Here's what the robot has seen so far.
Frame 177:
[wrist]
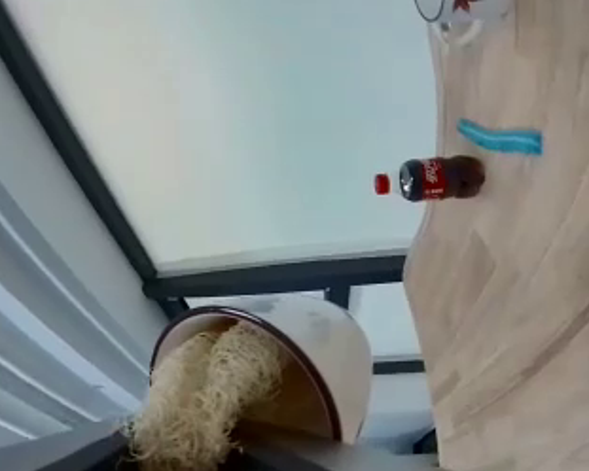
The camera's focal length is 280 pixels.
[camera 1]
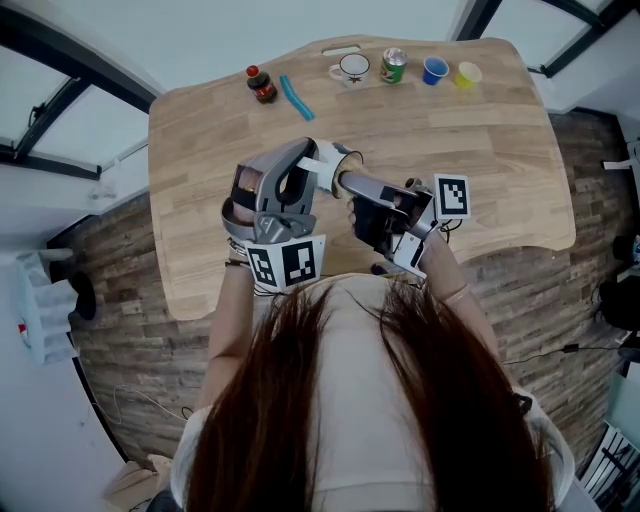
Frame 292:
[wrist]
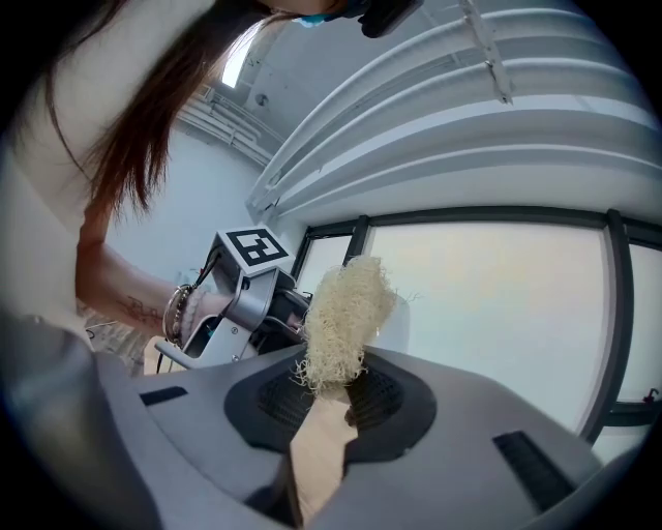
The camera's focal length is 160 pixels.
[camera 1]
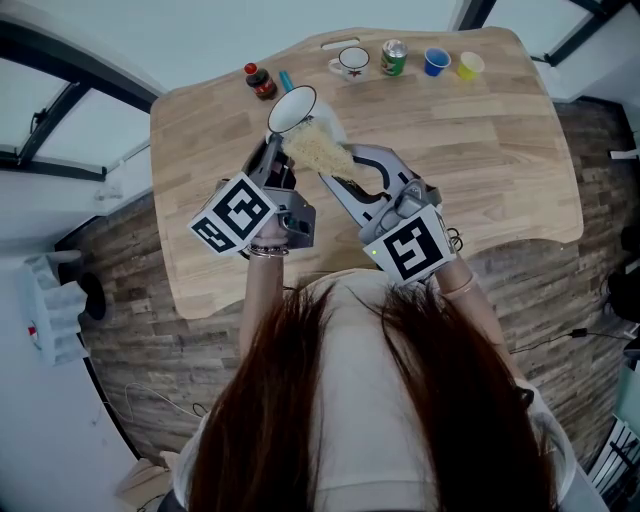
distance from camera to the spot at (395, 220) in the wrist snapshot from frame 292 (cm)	110
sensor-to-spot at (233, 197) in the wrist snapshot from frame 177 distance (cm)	106
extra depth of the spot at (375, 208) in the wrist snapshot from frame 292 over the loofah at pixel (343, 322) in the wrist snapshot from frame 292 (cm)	105
